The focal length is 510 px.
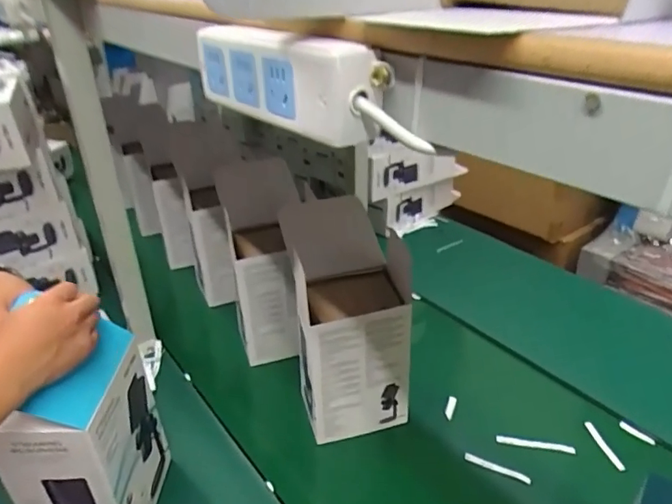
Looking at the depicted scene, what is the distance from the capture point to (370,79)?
0.860ft

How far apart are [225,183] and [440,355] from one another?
579 millimetres

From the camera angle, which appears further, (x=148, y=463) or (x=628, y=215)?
(x=628, y=215)

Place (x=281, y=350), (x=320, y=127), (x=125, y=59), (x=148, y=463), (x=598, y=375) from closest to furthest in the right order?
(x=320, y=127) → (x=148, y=463) → (x=281, y=350) → (x=598, y=375) → (x=125, y=59)

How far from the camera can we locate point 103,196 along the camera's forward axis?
88.0 cm

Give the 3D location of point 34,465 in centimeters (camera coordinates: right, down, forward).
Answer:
(-31.7, 22.4, 53.3)

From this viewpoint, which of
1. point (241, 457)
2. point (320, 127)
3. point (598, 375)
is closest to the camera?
point (320, 127)

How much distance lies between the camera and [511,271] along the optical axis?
1.367 m

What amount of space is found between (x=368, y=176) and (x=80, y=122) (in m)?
0.668

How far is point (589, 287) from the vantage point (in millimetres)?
1303

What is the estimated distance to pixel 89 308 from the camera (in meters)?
0.549

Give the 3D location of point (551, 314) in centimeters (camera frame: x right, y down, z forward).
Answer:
(60.0, 17.5, 140.8)

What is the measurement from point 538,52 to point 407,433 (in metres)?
0.708

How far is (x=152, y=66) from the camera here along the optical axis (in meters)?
1.712

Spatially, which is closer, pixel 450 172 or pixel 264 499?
pixel 264 499

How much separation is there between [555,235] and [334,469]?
115.8 centimetres

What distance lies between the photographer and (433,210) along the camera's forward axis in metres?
1.486

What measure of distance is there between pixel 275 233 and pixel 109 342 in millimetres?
351

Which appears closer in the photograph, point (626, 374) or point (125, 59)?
point (626, 374)

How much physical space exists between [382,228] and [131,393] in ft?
2.765

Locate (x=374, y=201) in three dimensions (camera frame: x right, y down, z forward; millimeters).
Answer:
(99, -131, 1313)

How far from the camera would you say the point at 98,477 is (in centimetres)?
54.3

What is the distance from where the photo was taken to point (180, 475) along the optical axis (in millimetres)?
740
